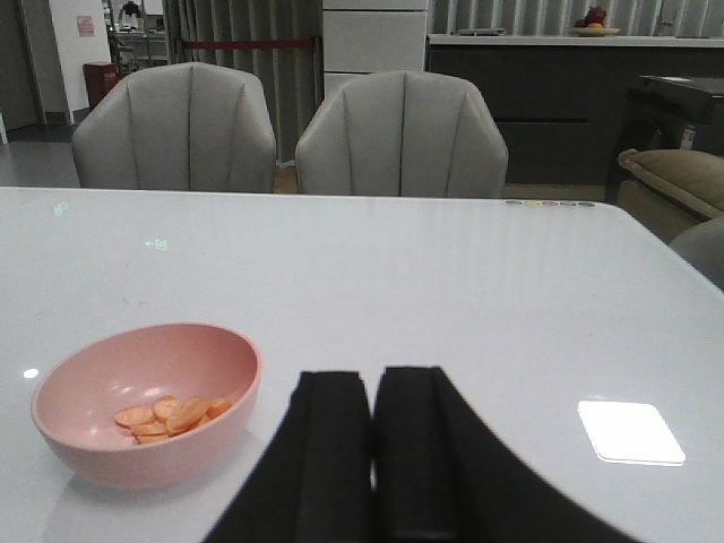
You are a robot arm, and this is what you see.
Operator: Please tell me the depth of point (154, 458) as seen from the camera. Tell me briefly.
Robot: Point (154, 458) sits about 29.8 cm away.
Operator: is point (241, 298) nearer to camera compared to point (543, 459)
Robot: No.
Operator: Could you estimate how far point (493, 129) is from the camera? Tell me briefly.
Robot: Its depth is about 121.5 cm.
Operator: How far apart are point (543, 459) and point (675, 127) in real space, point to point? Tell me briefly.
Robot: My estimate is 167.7 cm.
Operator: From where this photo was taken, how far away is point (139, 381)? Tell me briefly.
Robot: Roughly 39.6 cm.
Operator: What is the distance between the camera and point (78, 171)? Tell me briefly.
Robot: Its depth is about 132.4 cm.
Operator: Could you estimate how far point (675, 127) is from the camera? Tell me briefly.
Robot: It's about 171.5 cm away.
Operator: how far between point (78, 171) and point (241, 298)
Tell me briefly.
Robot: That's roughly 95.4 cm.
